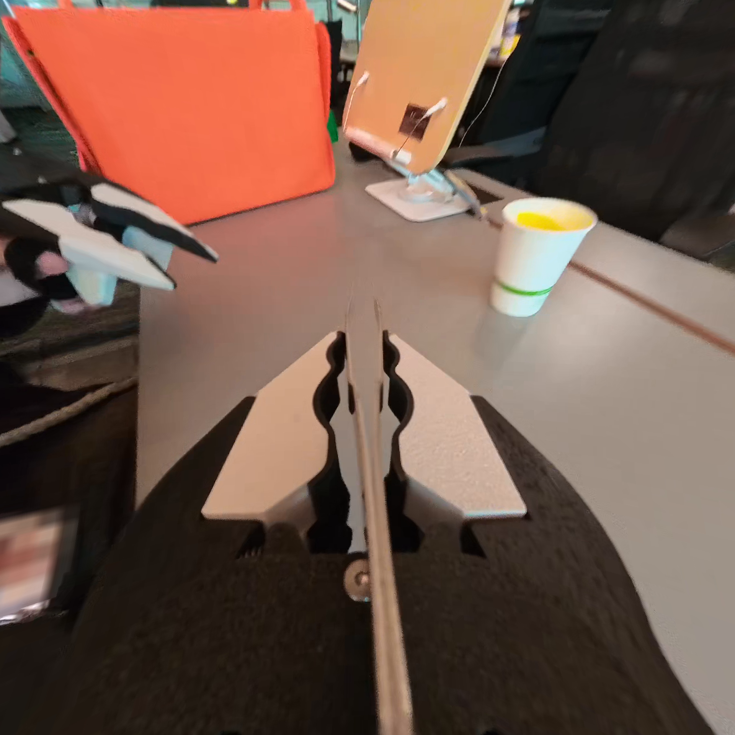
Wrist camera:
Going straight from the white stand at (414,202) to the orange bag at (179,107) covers 16.7 in.
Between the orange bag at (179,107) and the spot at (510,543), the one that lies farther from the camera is the orange bag at (179,107).
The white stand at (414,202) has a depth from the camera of 25.1 in.
